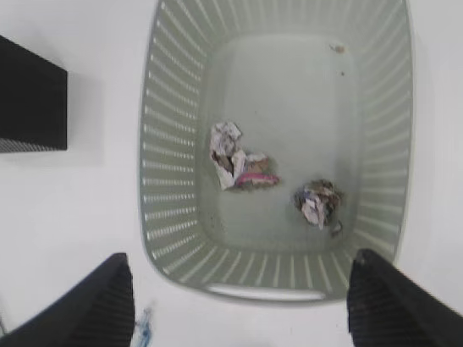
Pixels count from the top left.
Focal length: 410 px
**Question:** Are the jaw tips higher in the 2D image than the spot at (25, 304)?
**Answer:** Yes.

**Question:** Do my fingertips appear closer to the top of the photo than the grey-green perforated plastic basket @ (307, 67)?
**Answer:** No.

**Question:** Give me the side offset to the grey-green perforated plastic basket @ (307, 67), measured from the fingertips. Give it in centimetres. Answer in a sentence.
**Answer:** Measured sideways from the fingers, the position of the grey-green perforated plastic basket @ (307, 67) is 5.8 centimetres right.

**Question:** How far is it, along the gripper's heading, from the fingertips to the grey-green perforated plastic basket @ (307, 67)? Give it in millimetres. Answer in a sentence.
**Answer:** Only counting the approach direction, the grey-green perforated plastic basket @ (307, 67) is forward of the fingertip plane by 232 millimetres.

